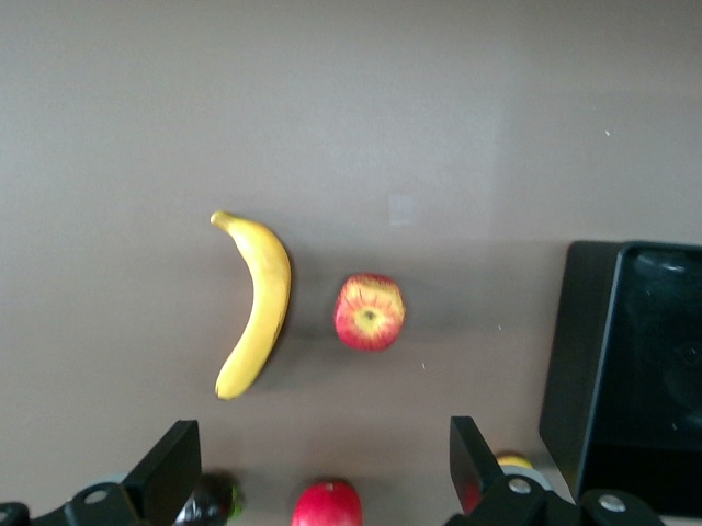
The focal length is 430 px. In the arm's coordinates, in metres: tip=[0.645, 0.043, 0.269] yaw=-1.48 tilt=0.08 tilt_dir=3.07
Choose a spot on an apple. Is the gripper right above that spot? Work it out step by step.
Apple: at (369, 311)
Where the gripper would land: (346, 294)
Error right in the image ≈ 0.021 m
Error up in the image ≈ -0.015 m
Image right, in the arm's axes = (cos(yaw), sin(yaw)) = (cos(-1.48), sin(-1.48)) = (0.091, -0.996)
Image up, in the arm's axes = (-sin(yaw), cos(yaw)) = (0.996, 0.091)
Move = error right · image right + error up · image up = 0.021 · (0.091, -0.996) + (-0.015) · (0.996, 0.091) = (-0.013, -0.022) m
New position = tip + move = (0.645, 0.043) + (-0.013, -0.022) = (0.632, 0.021) m
Distance to move = √((-0.013)² + (-0.022)²) = 0.026 m
Lined up (within 0.02 m)? 0.026 ≥ 0.02, so no
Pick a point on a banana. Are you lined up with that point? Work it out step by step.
Banana: at (264, 254)
Where the gripper would land: (346, 294)
Error right in the image ≈ -0.078 m
Error up in the image ≈ 0.035 m
Image right, in the arm's axes = (cos(yaw), sin(yaw)) = (cos(-1.48), sin(-1.48)) = (0.091, -0.996)
Image up, in the arm's axes = (-sin(yaw), cos(yaw)) = (0.996, 0.091)
Move = error right · image right + error up · image up = -0.078 · (0.091, -0.996) + 0.035 · (0.996, 0.091) = (0.028, 0.081) m
New position = tip + move = (0.645, 0.043) + (0.028, 0.081) = (0.673, 0.124) m
Distance to move = √(0.028² + 0.081²) = 0.086 m
Lined up (within 0.02 m)? 0.086 ≥ 0.02, so no
